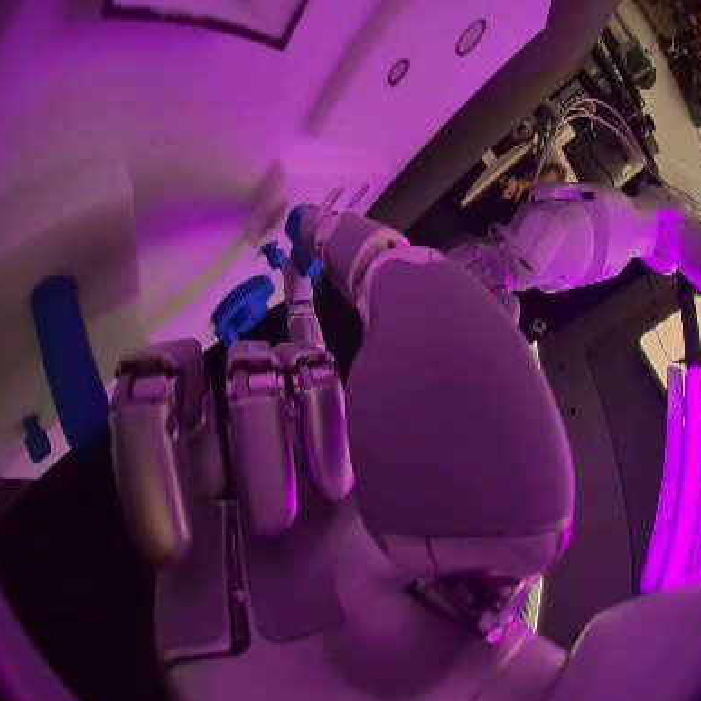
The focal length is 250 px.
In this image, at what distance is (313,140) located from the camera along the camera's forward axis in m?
0.097

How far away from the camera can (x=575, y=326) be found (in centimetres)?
193.8

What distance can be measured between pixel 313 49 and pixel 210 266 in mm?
108

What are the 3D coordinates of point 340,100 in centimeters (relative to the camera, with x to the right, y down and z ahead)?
(-0.5, -8.4, 8.0)

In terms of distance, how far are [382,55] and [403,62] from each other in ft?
0.057

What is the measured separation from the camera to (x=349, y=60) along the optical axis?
6.7 cm

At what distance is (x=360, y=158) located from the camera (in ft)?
0.450

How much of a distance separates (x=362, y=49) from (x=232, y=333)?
0.206 meters

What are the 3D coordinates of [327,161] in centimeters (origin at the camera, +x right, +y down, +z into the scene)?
(-1.3, -8.3, 11.8)

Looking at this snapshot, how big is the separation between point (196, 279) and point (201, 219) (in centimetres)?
4.3

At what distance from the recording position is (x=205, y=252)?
11.2cm

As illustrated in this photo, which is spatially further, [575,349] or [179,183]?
[575,349]

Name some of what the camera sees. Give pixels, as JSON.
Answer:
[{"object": "blue cylinder", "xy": [65, 358]}]

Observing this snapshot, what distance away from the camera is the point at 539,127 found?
34.21 inches

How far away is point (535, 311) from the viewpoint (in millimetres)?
2308

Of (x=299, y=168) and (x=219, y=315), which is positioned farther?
(x=219, y=315)

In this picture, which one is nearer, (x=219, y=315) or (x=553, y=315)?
(x=219, y=315)

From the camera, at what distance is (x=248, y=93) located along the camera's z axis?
0.188 ft
